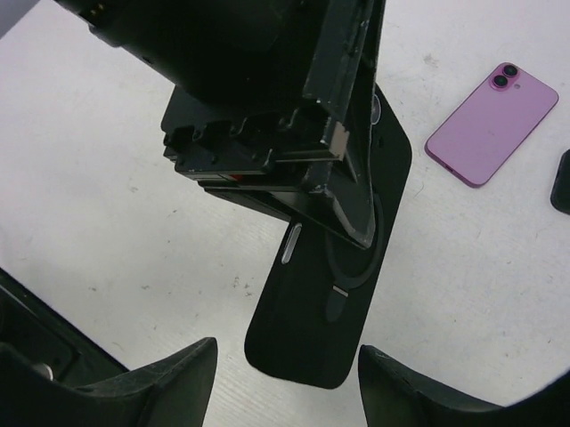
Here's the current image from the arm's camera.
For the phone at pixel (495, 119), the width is 6.4 centimeters.
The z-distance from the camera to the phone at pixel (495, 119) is 32.7 centimeters.
